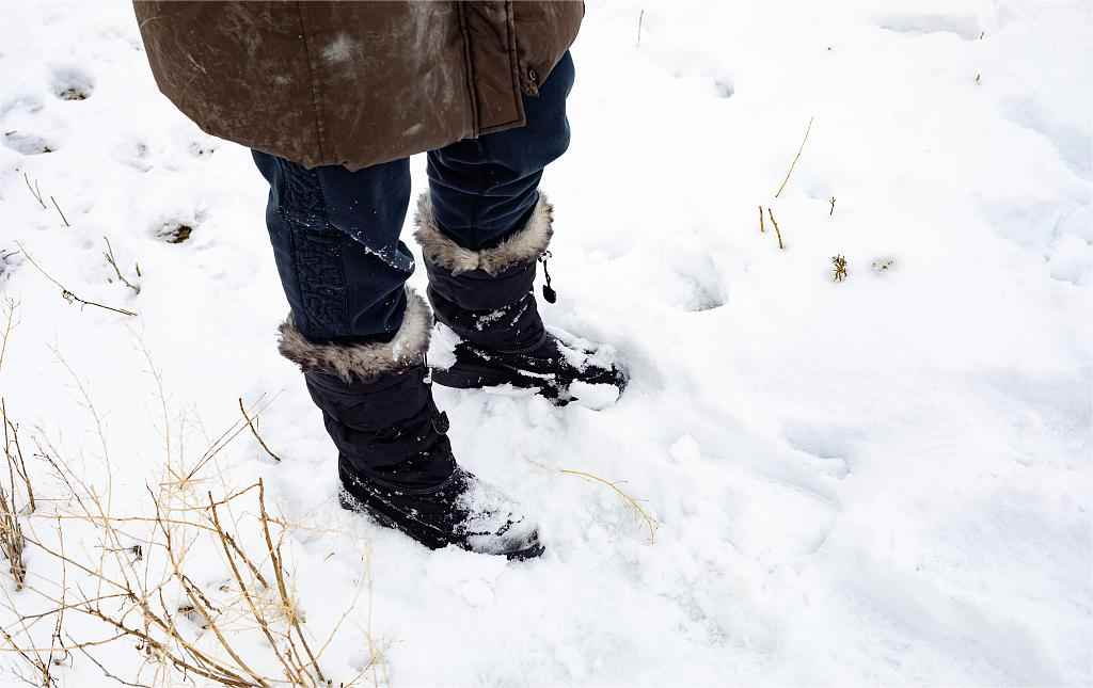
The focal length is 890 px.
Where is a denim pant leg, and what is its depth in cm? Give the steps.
Position in the image: (501, 169)
Edges: (446, 232), (573, 67)
Apparent span = sqrt((573 - 446)^2 + (232 - 67)^2) = 208 px
Actual span: about 24.8 cm
Distance = focal length * actual span / apparent span = 890 * 24.8 / 208 = 106.1 cm
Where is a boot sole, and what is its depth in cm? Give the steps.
Position in the image: (431, 543)
Edges: (337, 501), (541, 554)
Apparent span = sqrt((541 - 337)^2 + (554 - 501)^2) = 211 px
Actual span: about 27.5 cm
Distance = focal length * actual span / apparent span = 890 * 27.5 / 211 = 116.0 cm
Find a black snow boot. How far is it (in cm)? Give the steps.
Position in the image: (405, 443)
Edges: (290, 322), (511, 558)
Apparent span = sqrt((511 - 290)^2 + (558 - 322)^2) = 323 px
Actual span: about 39.9 cm
Distance = focal length * actual span / apparent span = 890 * 39.9 / 323 = 109.9 cm
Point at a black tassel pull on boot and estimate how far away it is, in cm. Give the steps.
Position in the image: (508, 318)
Edges: (418, 200), (593, 408)
Apparent span = sqrt((593 - 418)^2 + (408 - 200)^2) = 272 px
Actual span: about 38.6 cm
Distance = focal length * actual span / apparent span = 890 * 38.6 / 272 = 126.3 cm
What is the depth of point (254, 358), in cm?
138.9
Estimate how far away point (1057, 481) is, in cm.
111.5
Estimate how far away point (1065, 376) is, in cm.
120.9
